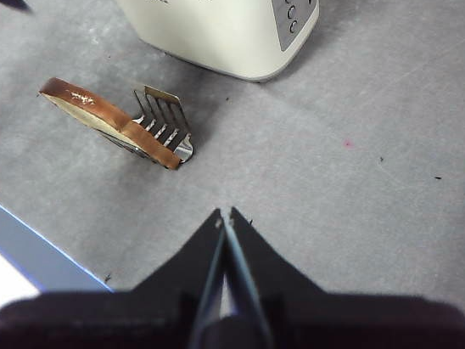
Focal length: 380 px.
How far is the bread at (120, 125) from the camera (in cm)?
37.5
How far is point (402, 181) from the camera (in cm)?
37.4
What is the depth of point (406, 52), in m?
0.445
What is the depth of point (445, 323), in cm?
5.3
